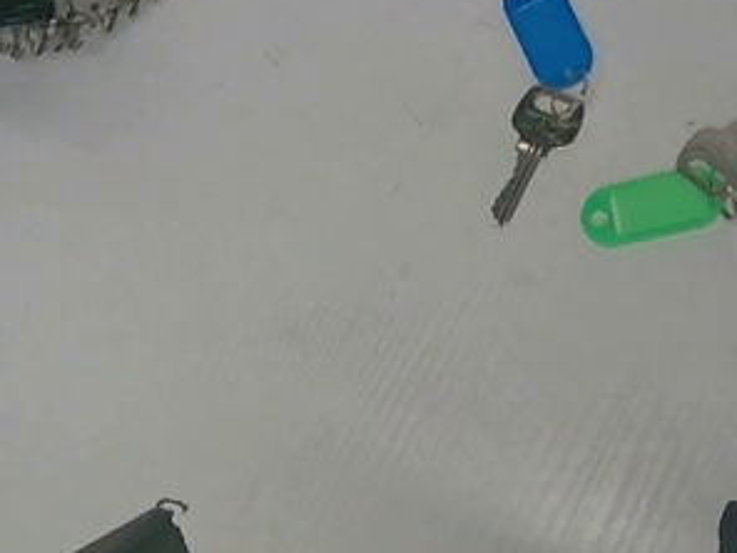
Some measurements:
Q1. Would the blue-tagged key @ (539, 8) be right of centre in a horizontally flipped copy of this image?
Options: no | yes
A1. no

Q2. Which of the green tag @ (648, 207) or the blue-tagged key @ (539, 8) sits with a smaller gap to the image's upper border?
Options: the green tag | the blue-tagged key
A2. the blue-tagged key

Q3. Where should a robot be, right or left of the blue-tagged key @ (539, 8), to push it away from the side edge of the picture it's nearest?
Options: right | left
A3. right

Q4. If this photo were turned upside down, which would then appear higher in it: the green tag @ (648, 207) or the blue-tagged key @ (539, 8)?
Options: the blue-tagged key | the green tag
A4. the green tag

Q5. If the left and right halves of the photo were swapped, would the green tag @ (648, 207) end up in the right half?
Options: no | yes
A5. no

